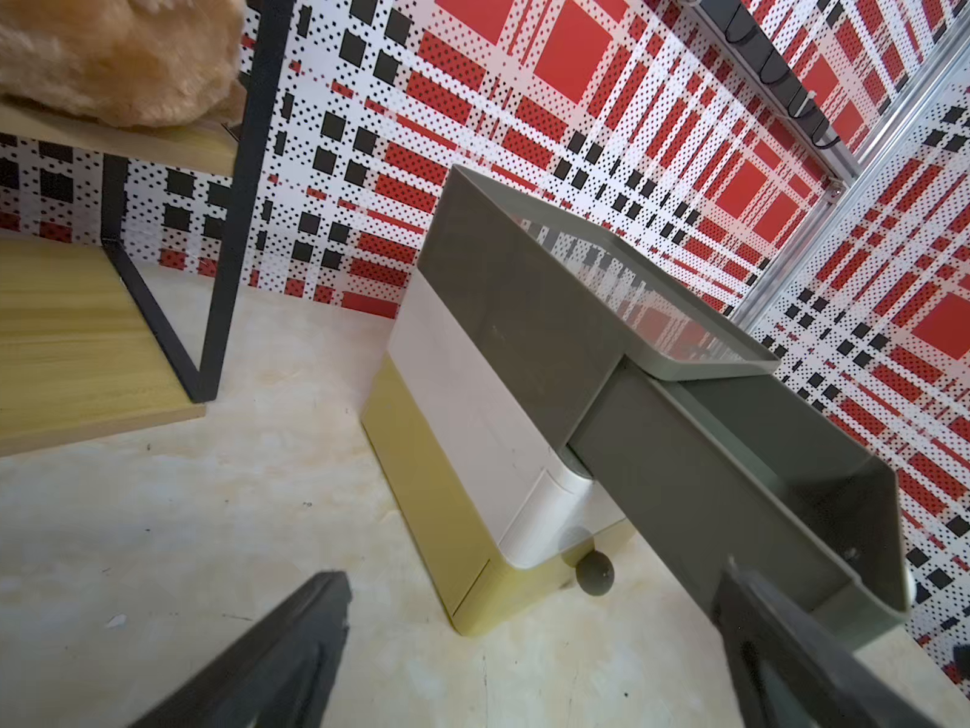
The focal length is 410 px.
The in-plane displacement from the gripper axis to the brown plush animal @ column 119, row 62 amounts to 14 cm left and 11 cm up.
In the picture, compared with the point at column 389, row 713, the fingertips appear higher.
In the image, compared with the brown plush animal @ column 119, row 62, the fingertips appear lower.
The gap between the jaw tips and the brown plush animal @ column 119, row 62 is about 21 cm.
